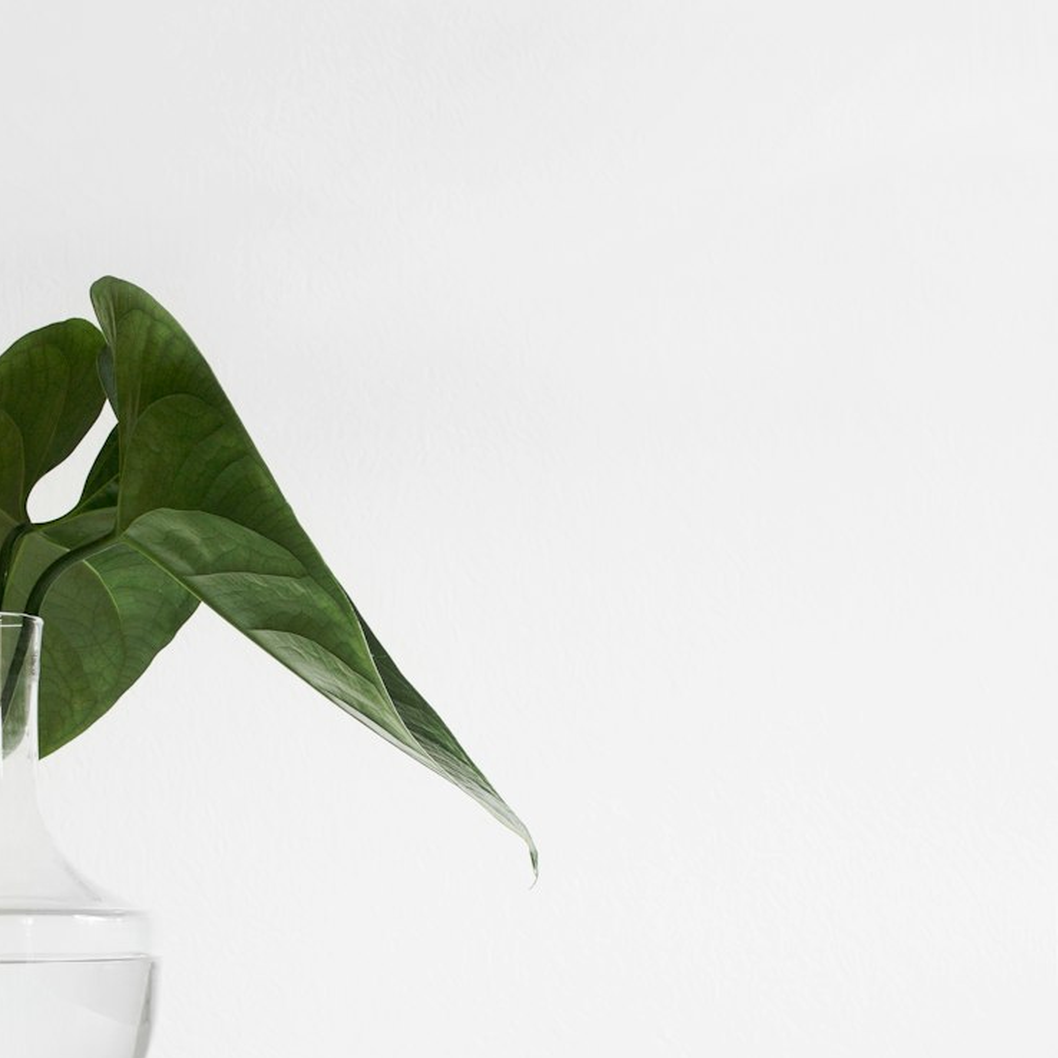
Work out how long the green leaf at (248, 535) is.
about 310 millimeters

